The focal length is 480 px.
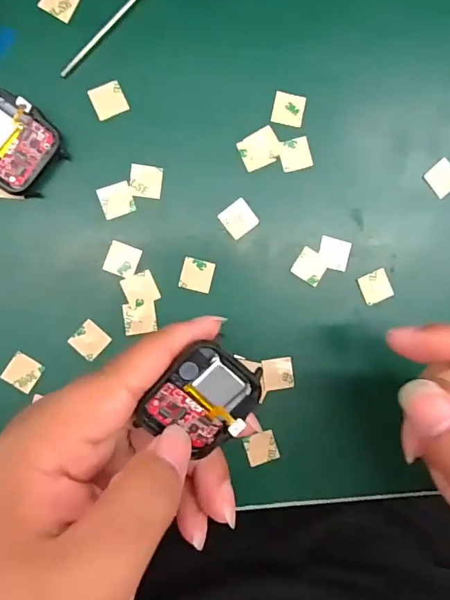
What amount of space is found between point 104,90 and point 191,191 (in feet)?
0.21

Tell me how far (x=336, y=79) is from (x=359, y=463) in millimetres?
196

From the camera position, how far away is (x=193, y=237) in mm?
232

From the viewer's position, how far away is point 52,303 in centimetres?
22.9

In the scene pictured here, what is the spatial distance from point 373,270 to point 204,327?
0.342 feet

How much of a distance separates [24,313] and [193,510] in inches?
4.71

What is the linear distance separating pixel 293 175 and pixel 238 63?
0.06m

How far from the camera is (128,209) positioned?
0.23m

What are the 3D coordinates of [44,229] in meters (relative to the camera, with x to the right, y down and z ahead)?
(-0.087, -0.034, 0.226)

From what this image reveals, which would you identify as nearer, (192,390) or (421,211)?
(192,390)

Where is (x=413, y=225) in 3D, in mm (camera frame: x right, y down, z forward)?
(97, -39, 244)

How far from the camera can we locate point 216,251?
0.23m

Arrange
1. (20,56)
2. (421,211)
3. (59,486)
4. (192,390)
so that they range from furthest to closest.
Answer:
(421,211) > (20,56) > (192,390) > (59,486)

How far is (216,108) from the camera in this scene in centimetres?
23.1

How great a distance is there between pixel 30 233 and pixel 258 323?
11.9 cm

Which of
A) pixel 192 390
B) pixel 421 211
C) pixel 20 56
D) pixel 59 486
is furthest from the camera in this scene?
pixel 421 211

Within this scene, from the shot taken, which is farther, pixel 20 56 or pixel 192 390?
pixel 20 56

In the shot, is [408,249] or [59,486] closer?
[59,486]

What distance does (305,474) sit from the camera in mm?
249

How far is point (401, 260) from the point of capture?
246 mm

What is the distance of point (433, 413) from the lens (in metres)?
0.17

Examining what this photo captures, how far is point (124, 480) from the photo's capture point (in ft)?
0.54

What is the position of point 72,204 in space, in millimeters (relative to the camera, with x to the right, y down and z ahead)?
(-74, -46, 226)
